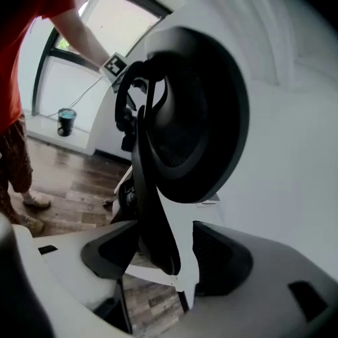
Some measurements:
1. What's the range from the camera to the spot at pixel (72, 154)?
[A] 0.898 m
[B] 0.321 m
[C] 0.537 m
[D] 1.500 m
[A]
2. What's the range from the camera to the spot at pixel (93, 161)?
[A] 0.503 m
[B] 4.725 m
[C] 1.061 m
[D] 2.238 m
[C]
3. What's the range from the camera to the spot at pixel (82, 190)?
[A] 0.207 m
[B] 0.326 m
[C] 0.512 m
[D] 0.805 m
[D]
